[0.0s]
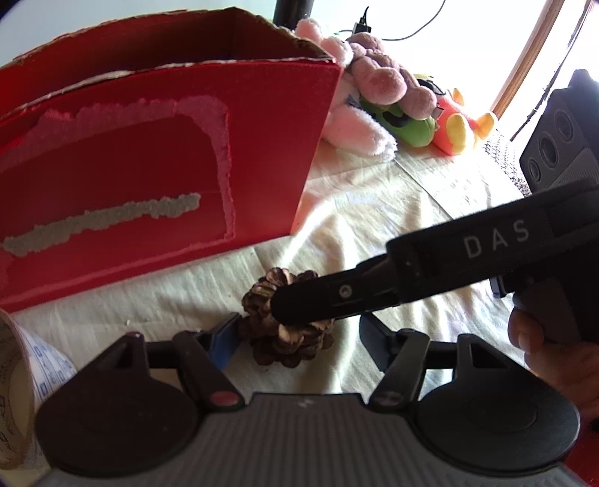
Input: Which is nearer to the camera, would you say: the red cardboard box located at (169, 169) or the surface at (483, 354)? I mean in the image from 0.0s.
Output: The surface at (483, 354).
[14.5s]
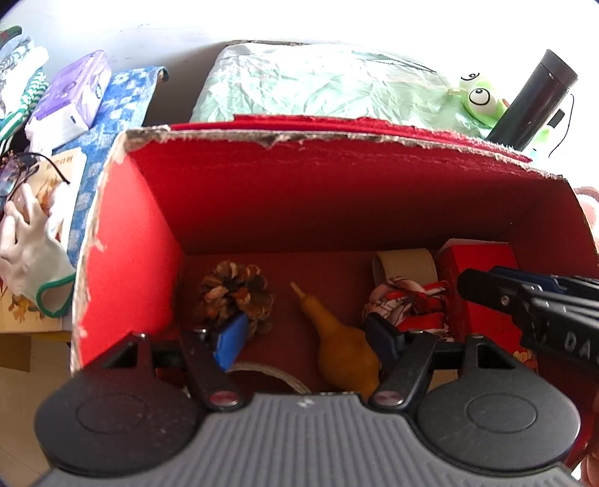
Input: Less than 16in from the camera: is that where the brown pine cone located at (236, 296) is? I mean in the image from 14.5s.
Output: Yes.
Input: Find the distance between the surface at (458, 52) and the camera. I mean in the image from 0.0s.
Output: 29in.
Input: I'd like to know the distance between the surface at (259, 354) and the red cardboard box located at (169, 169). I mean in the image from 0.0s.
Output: 4in.
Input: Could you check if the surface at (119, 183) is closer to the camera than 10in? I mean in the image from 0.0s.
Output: Yes.
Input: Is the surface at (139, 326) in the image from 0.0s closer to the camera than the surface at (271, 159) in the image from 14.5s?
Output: No.
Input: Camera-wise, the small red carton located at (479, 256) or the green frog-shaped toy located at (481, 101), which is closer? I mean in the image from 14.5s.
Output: The small red carton.
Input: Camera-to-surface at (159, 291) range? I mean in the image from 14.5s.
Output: 6in.
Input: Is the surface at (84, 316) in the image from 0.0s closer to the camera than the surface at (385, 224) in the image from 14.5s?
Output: Yes.
